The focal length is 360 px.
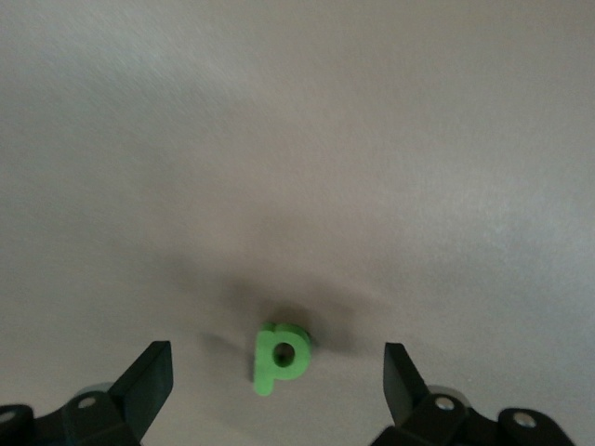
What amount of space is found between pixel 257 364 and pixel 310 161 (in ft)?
0.30

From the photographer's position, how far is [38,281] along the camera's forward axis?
0.16 metres

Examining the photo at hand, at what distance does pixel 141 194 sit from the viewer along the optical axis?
0.15 metres

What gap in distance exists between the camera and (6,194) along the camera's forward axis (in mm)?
156

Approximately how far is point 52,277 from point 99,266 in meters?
0.02

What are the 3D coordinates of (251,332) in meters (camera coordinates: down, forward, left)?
(0.048, 0.164, 0.022)

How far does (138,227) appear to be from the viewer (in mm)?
157

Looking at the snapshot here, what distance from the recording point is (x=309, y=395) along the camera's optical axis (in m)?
0.17

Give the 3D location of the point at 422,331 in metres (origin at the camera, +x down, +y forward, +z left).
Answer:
(0.047, 0.162, -0.055)

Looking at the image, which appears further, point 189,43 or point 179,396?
point 179,396

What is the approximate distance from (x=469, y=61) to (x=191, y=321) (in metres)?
0.16

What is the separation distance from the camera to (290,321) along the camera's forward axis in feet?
0.53

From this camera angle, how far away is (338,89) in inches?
5.71

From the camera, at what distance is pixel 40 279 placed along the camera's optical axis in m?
0.16

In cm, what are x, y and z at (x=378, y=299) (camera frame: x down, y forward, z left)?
(3.2, 16.0, -3.5)

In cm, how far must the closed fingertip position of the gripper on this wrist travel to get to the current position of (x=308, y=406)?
2.7

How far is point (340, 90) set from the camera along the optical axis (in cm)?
14.5

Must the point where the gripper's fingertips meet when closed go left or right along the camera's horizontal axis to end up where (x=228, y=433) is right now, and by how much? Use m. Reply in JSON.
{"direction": "left", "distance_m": 0.025}

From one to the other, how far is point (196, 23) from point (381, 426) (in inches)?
7.71

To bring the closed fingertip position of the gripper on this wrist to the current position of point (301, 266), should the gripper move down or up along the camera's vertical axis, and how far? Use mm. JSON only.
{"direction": "up", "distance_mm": 45}

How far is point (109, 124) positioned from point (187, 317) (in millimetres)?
90

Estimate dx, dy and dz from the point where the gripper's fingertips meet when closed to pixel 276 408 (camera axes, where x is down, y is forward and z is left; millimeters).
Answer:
(24, 6, 1)

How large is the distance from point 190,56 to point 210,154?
4.0cm

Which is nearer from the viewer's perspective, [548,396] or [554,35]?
[554,35]
